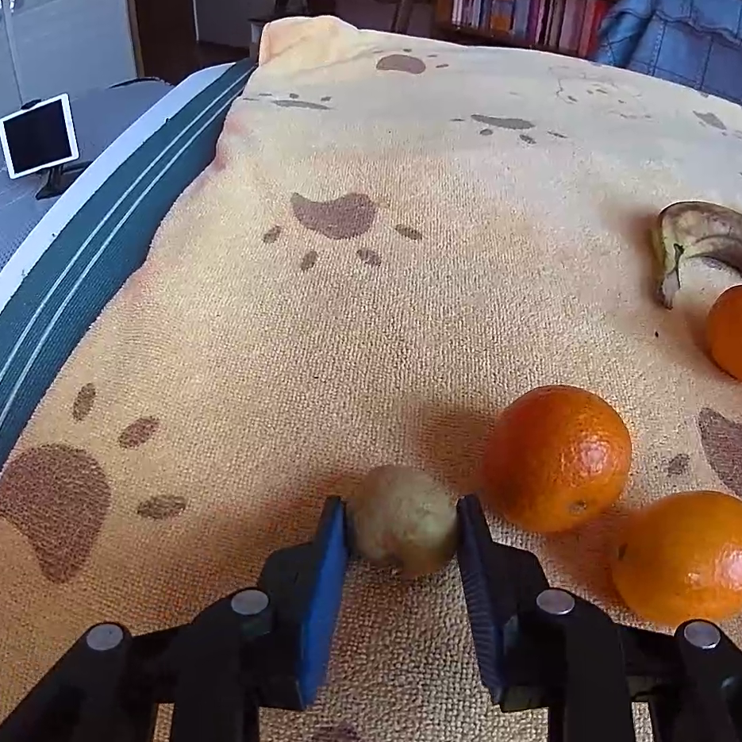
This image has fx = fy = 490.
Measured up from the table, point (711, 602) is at 2.3 cm.
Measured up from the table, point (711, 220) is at 2.6 cm.
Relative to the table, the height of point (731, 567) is 2.8 cm.
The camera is 12.3 cm above the table.
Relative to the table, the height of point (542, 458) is 2.9 cm.
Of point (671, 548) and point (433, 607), point (671, 548) is higher.
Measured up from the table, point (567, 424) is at 3.3 cm.
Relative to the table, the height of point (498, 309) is 0.0 cm.
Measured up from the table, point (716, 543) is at 3.0 cm.
